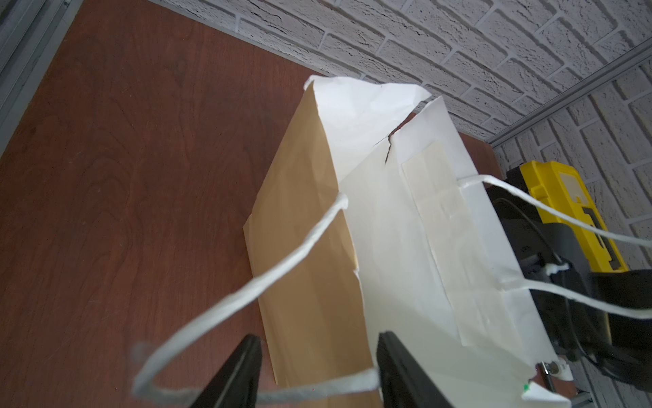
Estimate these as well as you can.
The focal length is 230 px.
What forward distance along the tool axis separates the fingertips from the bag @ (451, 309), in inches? About 2.9 in.
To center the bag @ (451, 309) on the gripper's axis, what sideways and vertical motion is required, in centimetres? Right: 11.0 cm and down: 7.1 cm.
